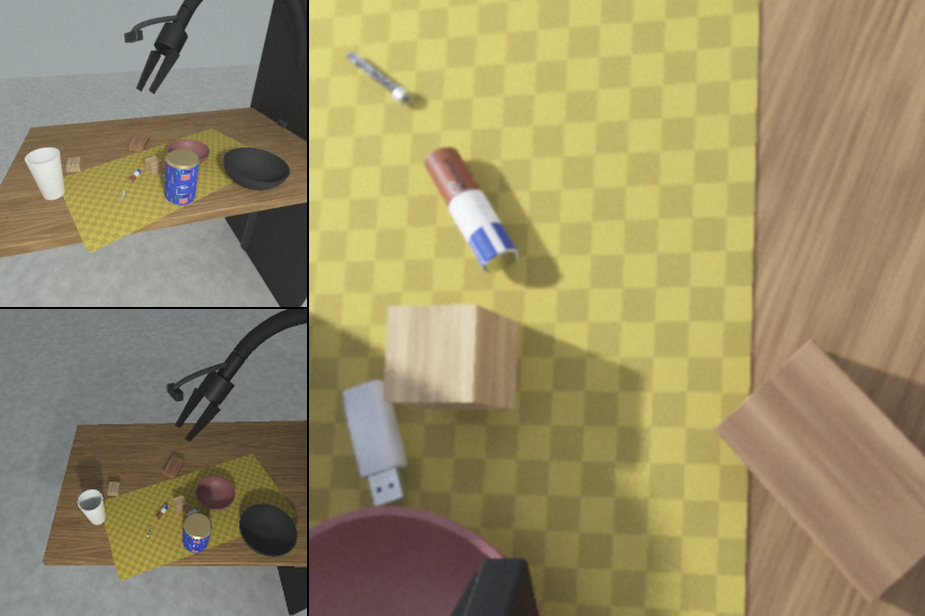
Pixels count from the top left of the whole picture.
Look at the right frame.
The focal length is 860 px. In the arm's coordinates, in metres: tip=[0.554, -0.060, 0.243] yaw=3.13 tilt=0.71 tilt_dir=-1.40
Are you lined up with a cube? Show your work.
Cube: at (450, 358)
Where the gripper would land, going straight down: (832, 539)
Gap right in the picture ≈ -0.130 m
Gap up in the picture ≈ 0.062 m
Picture right, in the arm's axes = (cos(yaw), sin(yaw)) = (cos(3.13), sin(3.13)) = (-1.000, 0.012)
Picture up, in the arm's axes = (-sin(yaw), cos(yaw)) = (-0.012, -1.000)
Move = gap right × picture right + gap up × picture up = -0.130 × (-1.000, 0.012) + 0.062 × (-0.012, -1.000) = (0.129, -0.064) m
Goal = tip + move = (0.554, -0.060) + (0.129, -0.064) = (0.683, -0.124) m
Length of the move = √(0.129² + (-0.064)²) = 0.144 m
Lined up (within 0.02 m)? 0.144 ≥ 0.02, so no
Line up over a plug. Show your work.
Plug: at (378, 442)
Where the gripper would land, going straight down: (832, 539)
Gap right in the picture ≈ -0.172 m
Gap up in the picture ≈ 0.034 m
Picture right, in the arm's axes = (cos(yaw), sin(yaw)) = (cos(3.13), sin(3.13)) = (-1.000, 0.012)
Picture up, in the arm's axes = (-sin(yaw), cos(yaw)) = (-0.012, -1.000)
Move = gap right × picture right + gap up × picture up = -0.172 × (-1.000, 0.012) + 0.034 × (-0.012, -1.000) = (0.172, -0.036) m
Goal = tip + move = (0.554, -0.060) + (0.172, -0.036) = (0.726, -0.096) m
Length of the move = √(0.172² + (-0.036)²) = 0.176 m
Already lined up (within 0.02 m)? 0.176 ≥ 0.02, so no
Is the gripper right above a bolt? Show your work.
Bolt: at (384, 82)
Where the gripper would land, going straight down: (832, 539)
Gap right in the picture ≈ -0.179 m
Gap up in the picture ≈ 0.179 m
Picture right, in the arm's axes = (cos(yaw), sin(yaw)) = (cos(3.13), sin(3.13)) = (-1.000, 0.012)
Picture up, in the arm's axes = (-sin(yaw), cos(yaw)) = (-0.012, -1.000)
Move = gap right × picture right + gap up × picture up = -0.179 × (-1.000, 0.012) + 0.179 × (-0.012, -1.000) = (0.177, -0.181) m
Goal = tip + move = (0.554, -0.060) + (0.177, -0.181) = (0.731, -0.241) m
Length of the move = √(0.177² + (-0.181)²) = 0.253 m
Lined up (within 0.02 m)? 0.253 ≥ 0.02, so no
